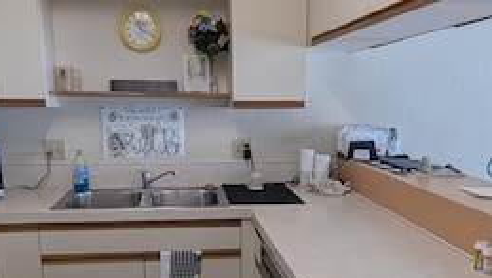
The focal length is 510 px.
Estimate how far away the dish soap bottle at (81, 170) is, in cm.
263.1
